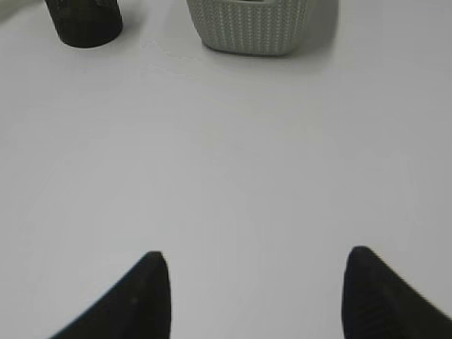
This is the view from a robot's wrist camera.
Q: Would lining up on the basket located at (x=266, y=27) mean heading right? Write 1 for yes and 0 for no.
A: 1
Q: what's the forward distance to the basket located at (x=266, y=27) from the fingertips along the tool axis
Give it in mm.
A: 422
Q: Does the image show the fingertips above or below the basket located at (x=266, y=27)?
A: below
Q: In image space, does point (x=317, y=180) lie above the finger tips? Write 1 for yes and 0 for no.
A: 1
